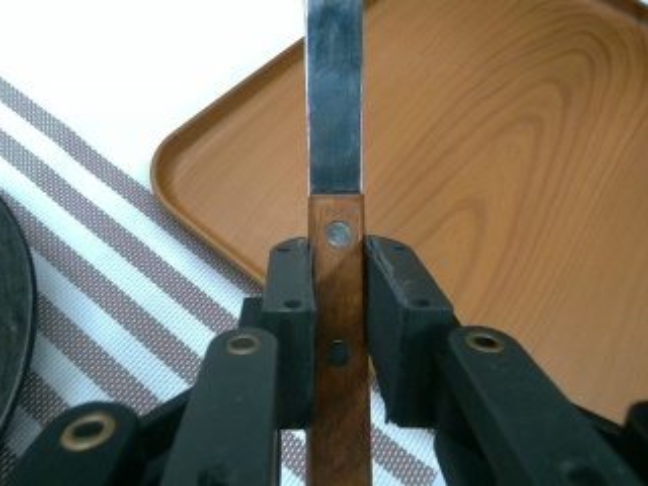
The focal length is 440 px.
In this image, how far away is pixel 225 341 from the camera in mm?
69

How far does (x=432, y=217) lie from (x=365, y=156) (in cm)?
5.0

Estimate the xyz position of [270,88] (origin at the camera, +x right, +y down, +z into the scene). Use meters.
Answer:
(-0.033, -0.093, 0.262)

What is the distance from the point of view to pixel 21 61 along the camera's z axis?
0.248m

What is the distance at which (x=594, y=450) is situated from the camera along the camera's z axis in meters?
0.049

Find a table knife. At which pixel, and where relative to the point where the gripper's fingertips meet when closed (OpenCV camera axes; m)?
(335, 104), offset (-0.002, -0.036, -0.018)

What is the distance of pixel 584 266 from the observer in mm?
232

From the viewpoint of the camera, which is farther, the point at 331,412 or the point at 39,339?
the point at 39,339

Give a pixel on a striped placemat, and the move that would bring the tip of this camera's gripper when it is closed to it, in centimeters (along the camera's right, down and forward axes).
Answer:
(77, 252), offset (-11.7, -0.2, 8.1)

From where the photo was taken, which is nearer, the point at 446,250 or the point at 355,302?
the point at 355,302

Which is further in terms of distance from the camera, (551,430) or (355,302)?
(355,302)

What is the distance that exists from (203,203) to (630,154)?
261mm

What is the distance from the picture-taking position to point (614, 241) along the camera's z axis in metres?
0.243

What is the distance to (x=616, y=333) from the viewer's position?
0.703 feet

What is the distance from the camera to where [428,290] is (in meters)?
0.080

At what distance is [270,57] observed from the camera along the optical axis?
0.283 meters

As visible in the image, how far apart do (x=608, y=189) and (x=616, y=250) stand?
4.3cm

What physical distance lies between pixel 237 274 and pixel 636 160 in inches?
9.98

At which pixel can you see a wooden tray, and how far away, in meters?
[529, 183], 0.256 meters

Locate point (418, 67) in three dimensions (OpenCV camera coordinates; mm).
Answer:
(62, -117, 294)
